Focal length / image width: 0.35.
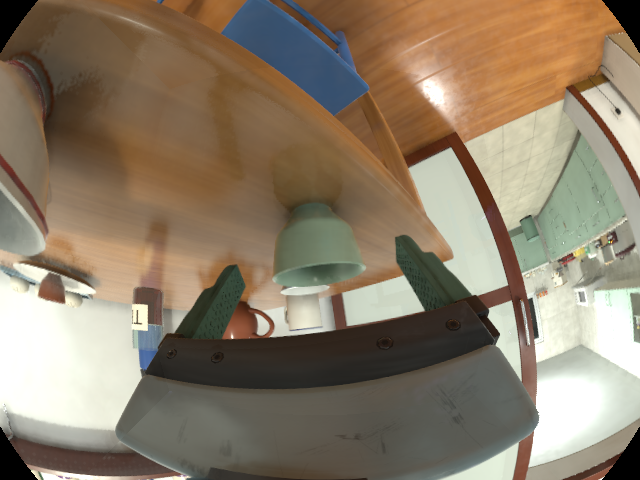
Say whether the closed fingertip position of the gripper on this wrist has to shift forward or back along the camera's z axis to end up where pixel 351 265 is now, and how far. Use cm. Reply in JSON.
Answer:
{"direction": "forward", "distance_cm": 2.0}

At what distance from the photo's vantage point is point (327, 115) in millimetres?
108

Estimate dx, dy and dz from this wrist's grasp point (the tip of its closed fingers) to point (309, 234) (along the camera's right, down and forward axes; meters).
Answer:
(-0.004, -0.020, -0.017)

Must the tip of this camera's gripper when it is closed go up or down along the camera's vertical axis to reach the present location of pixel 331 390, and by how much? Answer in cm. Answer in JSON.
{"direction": "down", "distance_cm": 1.9}

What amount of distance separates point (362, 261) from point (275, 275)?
2.24 inches

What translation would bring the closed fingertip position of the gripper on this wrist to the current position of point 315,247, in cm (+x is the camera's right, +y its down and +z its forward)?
(0.0, -1.2, -2.2)

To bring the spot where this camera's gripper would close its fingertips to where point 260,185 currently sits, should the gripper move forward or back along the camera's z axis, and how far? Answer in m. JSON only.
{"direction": "back", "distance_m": 0.020}

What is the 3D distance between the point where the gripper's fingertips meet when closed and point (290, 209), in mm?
45

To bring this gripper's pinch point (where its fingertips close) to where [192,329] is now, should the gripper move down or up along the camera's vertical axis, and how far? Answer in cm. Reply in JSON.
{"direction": "down", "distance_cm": 2.7}

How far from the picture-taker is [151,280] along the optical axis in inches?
11.57

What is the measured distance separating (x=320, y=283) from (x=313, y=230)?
6.4cm

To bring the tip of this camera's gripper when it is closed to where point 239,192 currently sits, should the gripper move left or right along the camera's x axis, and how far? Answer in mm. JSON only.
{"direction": "left", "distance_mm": 49}

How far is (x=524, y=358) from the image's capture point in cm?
56.0

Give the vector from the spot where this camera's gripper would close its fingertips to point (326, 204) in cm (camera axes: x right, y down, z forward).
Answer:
(0.8, -4.3, 1.3)

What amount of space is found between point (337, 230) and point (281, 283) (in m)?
0.060

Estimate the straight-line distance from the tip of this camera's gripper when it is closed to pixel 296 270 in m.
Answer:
0.034

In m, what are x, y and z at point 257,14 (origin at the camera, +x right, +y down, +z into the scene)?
(-0.091, -0.327, 0.196)

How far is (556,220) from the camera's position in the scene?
1704 millimetres

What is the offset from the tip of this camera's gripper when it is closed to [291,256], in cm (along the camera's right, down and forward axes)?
(-1.4, -0.6, -2.0)

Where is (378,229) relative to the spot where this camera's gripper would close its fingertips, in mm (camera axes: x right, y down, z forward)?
(62, -27, 69)
